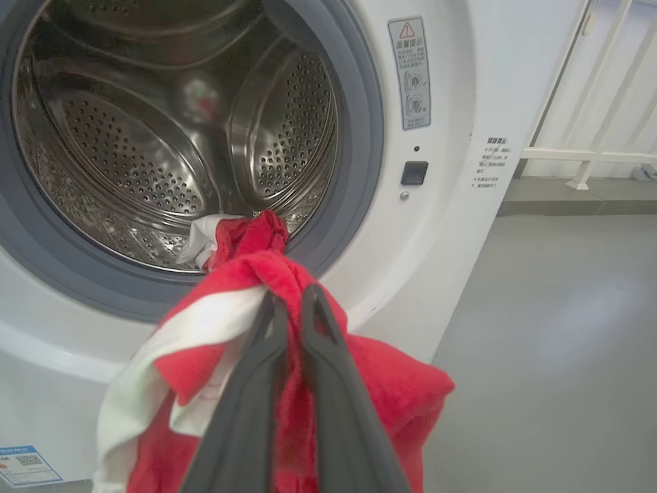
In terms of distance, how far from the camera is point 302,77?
1.656 ft

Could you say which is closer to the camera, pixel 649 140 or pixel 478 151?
pixel 478 151

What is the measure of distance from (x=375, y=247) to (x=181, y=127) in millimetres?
415

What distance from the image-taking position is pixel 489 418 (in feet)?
1.99

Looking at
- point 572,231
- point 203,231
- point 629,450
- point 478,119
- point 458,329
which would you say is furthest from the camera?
point 572,231

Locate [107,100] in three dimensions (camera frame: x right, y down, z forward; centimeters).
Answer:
(-34.1, -22.5, 46.8)

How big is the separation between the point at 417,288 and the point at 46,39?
55.3 centimetres

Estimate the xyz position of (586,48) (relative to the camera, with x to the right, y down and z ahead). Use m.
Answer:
(0.882, -0.677, 1.159)

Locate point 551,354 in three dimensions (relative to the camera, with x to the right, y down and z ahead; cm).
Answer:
(47.9, 23.2, 75.8)

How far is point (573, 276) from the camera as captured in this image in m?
1.02

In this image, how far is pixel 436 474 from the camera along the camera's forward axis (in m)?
0.52

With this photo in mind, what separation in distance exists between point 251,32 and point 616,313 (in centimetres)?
106.4

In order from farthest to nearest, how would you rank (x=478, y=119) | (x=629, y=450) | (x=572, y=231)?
(x=572, y=231), (x=629, y=450), (x=478, y=119)

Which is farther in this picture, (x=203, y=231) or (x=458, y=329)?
(x=458, y=329)

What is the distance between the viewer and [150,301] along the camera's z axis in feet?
1.01

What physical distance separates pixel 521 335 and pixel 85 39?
3.260ft

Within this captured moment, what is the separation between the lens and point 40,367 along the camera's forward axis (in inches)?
11.18

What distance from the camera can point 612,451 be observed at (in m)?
0.58

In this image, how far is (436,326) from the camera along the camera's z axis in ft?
1.35

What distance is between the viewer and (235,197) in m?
0.62

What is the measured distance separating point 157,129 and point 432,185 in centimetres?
46.3

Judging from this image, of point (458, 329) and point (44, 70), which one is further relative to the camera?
point (458, 329)

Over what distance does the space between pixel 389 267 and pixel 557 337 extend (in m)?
0.67
